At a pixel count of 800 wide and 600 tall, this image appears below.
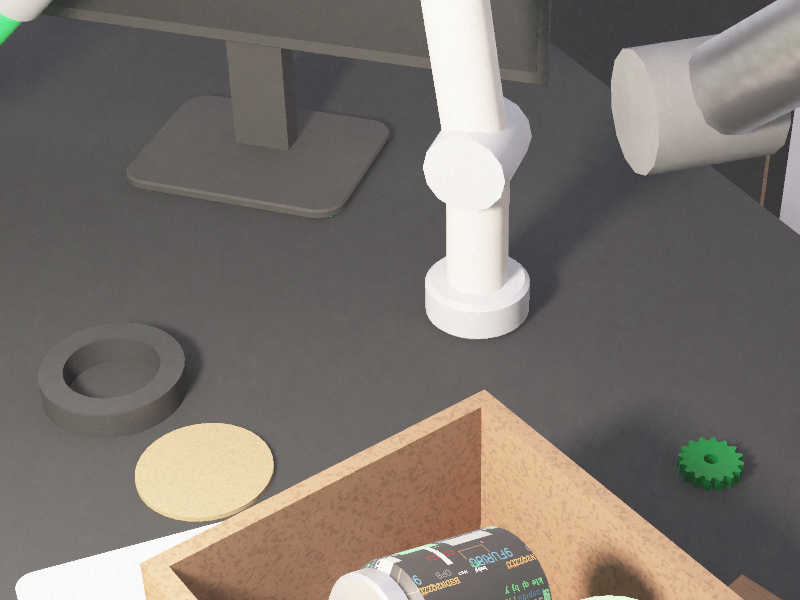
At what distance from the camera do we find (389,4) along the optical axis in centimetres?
138.6

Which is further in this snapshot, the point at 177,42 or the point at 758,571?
the point at 177,42

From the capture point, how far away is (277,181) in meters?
1.48

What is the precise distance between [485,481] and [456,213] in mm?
257

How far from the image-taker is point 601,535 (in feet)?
3.23

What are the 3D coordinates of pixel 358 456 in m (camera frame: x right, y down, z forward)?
(-0.026, 0.099, 1.013)

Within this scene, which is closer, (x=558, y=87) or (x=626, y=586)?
(x=626, y=586)

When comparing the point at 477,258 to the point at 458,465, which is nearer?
the point at 458,465

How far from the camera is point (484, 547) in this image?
886 millimetres

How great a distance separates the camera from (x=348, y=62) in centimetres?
168.7

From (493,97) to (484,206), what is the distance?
85 mm

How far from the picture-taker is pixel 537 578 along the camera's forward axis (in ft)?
2.90

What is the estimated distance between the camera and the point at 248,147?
153.4 centimetres

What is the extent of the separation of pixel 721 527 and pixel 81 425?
480 mm

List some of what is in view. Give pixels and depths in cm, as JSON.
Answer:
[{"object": "gear", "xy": [710, 464], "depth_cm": 116.0}]

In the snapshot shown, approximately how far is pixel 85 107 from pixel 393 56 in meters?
0.38

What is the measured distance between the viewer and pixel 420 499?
1.06 metres

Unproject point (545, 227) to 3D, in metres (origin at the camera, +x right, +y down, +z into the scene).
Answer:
(0.130, -0.065, 1.430)
